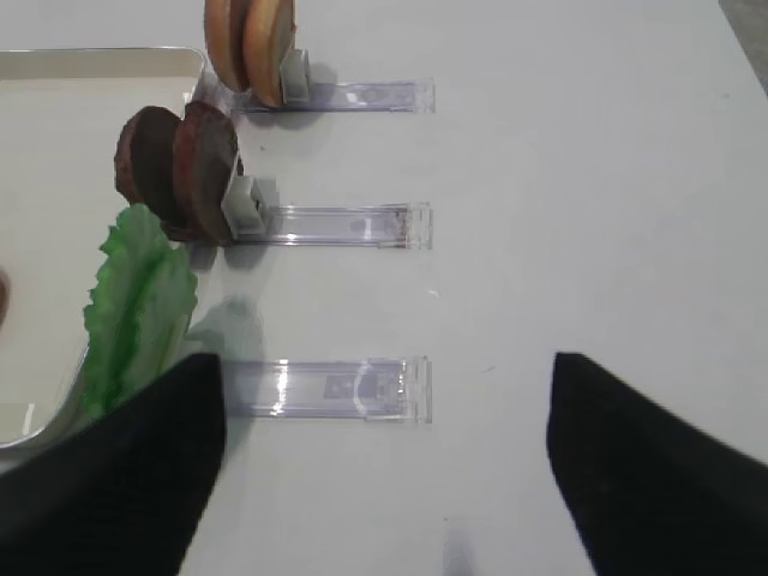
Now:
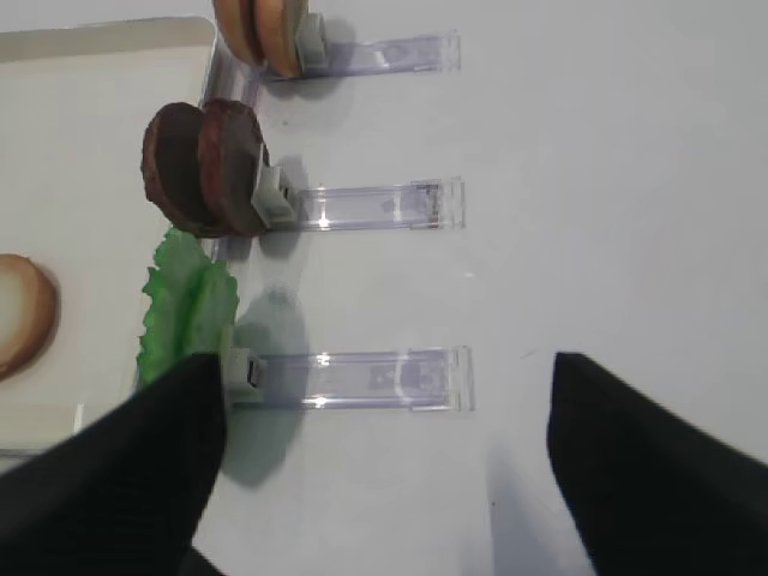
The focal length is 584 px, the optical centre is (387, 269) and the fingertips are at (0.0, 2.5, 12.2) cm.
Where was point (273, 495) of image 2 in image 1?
[221, 501]
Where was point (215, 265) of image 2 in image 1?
[175, 252]
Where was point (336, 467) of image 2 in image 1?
[284, 476]
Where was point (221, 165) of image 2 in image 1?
[195, 158]
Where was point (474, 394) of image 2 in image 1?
[431, 406]
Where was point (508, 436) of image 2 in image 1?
[467, 449]
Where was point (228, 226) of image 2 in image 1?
[195, 223]
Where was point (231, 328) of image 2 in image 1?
[185, 321]
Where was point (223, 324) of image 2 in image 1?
[178, 315]
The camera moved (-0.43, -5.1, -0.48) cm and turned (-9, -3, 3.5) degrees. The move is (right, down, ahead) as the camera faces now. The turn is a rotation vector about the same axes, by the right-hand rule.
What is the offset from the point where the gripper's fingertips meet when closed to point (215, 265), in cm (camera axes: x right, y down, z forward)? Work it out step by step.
Match in image 1: (175, 252)
Lens distortion: small
With the camera's turn undone = (175, 252) rotated by (9, 3, -3.5) degrees = (203, 172)
Shift in y = 172 - 265 = -93 px
Pixels from centre = 172 - 269 = -97 px
Depth = (focal length * move down - pixels from centre * move ahead) / shift = (584 * (-5.1) - (-97) * (-0.48)) / (-93) = (-2978.4 - 46.56) / (-93) = -3024.96 / (-93) = 32.5 cm
Right of the camera = (x - centre x) * depth / focal length = (215 - 387) * 32.5 / 584 = -9.6 cm
Down from the camera = (y - centre y) * depth / focal length = (265 - 269) * 32.5 / 584 = -0.2 cm
From the fingertips = (right, down, depth) - fingertips = (-9.6, -0.2, 32.5) - (0.0, 2.5, 12.2) = (-9.6, -2.7, 20.3) cm
Between the fingers? no
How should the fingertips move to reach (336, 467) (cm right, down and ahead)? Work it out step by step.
Match in image 1: (284, 476)
Lens distortion: small
With the camera's turn undone = (284, 476) rotated by (9, 3, -3.5) degrees = (328, 381)
Shift in y = 381 - 467 = -86 px
Pixels from centre = 381 - 269 = 112 px
Depth = (focal length * move down - pixels from centre * move ahead) / shift = (584 * (-5.1) - 112 * (-0.48)) / (-86) = (-2978.4 - (-53.76)) / (-86) = -2924.64 / (-86) = 34.0 cm
Right of the camera = (x - centre x) * depth / focal length = (336 - 387) * 34.0 / 584 = -3.0 cm
Down from the camera = (y - centre y) * depth / focal length = (467 - 269) * 34.0 / 584 = 11.5 cm
From the fingertips = (right, down, depth) - fingertips = (-3.0, 11.5, 34.0) - (0.0, 2.5, 12.2) = (-3.0, 9.0, 21.8) cm
Between the fingers? no
